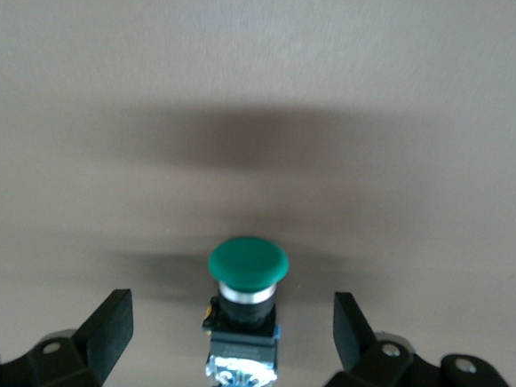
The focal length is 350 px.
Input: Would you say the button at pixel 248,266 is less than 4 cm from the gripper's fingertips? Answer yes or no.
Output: yes
